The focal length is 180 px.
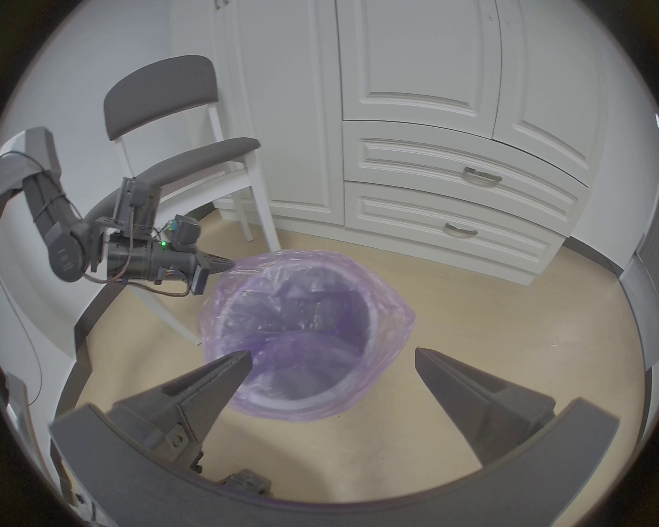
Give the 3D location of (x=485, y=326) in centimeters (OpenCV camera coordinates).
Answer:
(47.6, 19.0, 41.7)

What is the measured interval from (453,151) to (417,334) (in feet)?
1.628

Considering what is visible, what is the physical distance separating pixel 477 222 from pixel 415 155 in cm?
28.3

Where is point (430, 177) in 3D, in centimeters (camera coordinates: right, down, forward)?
(28.1, -24.2, 42.6)

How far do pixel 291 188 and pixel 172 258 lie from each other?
0.535 metres

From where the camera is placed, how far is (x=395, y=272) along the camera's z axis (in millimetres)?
606

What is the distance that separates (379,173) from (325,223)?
297 millimetres

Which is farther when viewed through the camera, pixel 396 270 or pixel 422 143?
pixel 396 270

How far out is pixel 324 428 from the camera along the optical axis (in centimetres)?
29.8

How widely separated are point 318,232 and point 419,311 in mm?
507

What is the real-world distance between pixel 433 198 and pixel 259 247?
2.286 ft

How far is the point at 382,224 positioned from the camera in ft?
1.972

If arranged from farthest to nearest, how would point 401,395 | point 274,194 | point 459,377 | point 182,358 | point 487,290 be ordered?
1. point 274,194
2. point 487,290
3. point 182,358
4. point 401,395
5. point 459,377

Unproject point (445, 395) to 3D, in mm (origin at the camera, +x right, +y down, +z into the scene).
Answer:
(52, 59, 59)

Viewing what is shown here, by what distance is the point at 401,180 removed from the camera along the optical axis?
1.537 feet

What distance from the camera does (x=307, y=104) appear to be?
410 millimetres

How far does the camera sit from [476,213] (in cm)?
43.0

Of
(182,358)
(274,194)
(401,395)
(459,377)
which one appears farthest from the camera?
(274,194)

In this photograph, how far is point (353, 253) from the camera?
69.4cm

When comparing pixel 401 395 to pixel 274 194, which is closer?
pixel 401 395

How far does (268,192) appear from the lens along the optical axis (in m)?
0.704

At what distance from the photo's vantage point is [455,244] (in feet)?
1.733

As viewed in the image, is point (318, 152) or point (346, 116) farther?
point (318, 152)
